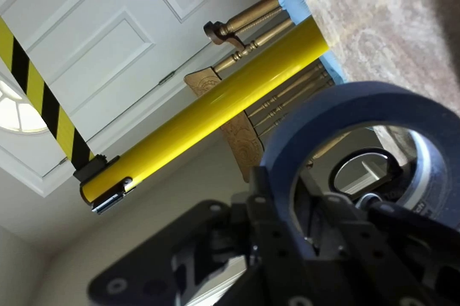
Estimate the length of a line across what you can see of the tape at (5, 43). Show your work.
Actual span ≈ 4.4 cm
Opposite edges: (19, 85), (38, 72)
Span in the image = sqrt((38 - 19)^2 + (85 - 72)^2) = 23 px
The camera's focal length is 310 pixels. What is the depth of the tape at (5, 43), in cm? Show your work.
Depth = focal length * actual span / span in the image = 310 * 4.4 / 23 = 59.3 cm
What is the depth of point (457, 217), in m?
0.154
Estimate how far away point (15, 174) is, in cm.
201.3
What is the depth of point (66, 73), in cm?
170.5
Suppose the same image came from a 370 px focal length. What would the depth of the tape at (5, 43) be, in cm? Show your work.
Depth = focal length * actual span / span in the image = 370 * 4.4 / 23 = 70.8 cm
